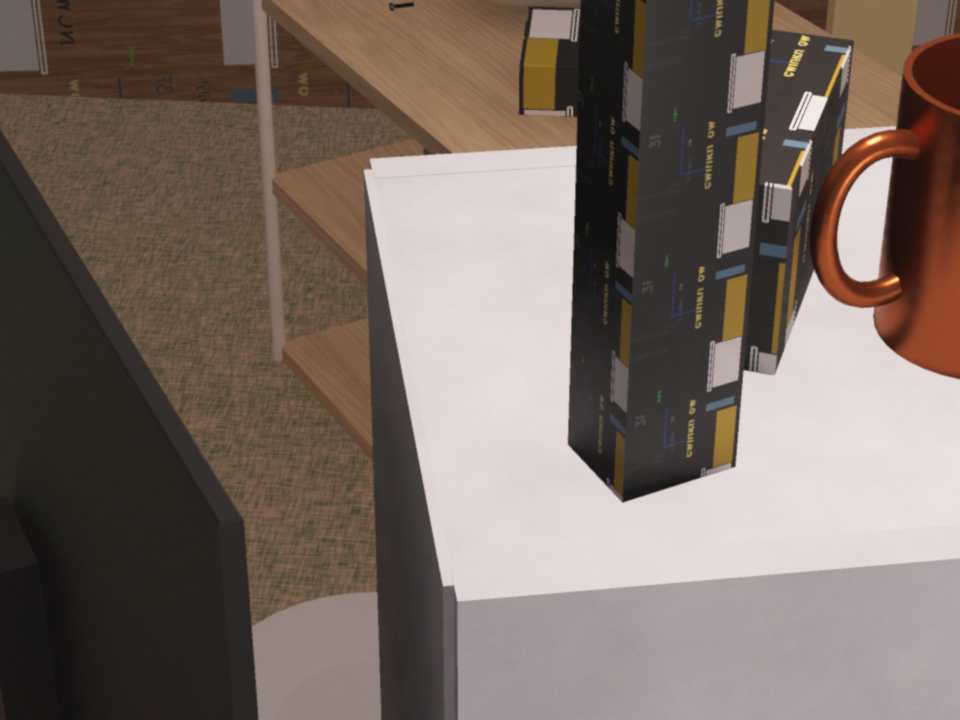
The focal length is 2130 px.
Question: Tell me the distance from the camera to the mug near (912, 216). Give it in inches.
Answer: From the lens, the mug near (912, 216) is about 30.1 inches away.

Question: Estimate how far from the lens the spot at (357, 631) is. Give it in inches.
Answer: The distance from the camera to the spot at (357, 631) is 52.1 inches.

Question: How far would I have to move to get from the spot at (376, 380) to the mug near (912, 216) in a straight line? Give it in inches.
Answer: The mug near (912, 216) lies at a distance from the spot at (376, 380) of about 10.6 inches.

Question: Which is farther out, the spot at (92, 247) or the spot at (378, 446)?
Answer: Of the spot at (92, 247) and the spot at (378, 446), the more remote from the camera is the spot at (92, 247).

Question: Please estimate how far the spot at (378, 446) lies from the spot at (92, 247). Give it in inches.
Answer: The actual distance between the spot at (378, 446) and the spot at (92, 247) is close to 33.4 inches.

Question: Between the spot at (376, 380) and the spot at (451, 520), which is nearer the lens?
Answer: Between the spot at (451, 520) and the spot at (376, 380), the one closer to the camera is the spot at (451, 520).

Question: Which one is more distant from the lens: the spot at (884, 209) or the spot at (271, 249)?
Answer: Of the two, the spot at (884, 209) and the spot at (271, 249), the farther is the spot at (271, 249).

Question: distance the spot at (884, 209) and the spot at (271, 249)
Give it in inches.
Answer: The estimated distance from the spot at (271, 249) to the spot at (884, 209) is 29.0 inches.

